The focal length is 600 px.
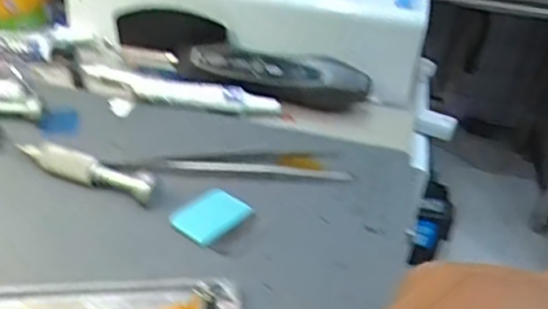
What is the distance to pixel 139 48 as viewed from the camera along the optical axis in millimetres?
488

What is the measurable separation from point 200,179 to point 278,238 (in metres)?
0.06

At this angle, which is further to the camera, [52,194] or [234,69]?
[234,69]

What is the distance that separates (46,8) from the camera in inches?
20.99

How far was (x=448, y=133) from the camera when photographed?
0.93 metres

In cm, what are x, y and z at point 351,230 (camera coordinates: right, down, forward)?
(4.2, 4.1, 33.1)

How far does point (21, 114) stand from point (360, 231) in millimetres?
228

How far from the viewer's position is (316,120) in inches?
17.49

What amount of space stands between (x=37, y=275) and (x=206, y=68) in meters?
0.21

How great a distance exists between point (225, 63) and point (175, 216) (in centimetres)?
15.6

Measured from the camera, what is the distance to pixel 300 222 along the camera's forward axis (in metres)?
0.33

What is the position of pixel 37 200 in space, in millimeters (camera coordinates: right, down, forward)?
(-133, 26, 334)

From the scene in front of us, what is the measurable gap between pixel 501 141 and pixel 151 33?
1909 millimetres

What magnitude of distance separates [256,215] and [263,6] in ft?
0.67

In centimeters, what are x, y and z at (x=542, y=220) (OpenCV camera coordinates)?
(69.5, 17.1, 159.7)

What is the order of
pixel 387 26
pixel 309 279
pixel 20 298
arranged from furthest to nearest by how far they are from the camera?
pixel 387 26 > pixel 309 279 > pixel 20 298

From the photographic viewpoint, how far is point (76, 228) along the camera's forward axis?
1.035 ft

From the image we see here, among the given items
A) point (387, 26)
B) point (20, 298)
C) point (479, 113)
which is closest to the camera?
point (20, 298)

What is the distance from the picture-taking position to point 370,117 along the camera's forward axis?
0.47 metres

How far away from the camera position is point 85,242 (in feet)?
1.01

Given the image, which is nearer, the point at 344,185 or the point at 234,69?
the point at 344,185

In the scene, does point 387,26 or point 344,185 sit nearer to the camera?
point 344,185

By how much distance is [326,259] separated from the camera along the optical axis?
0.31 metres
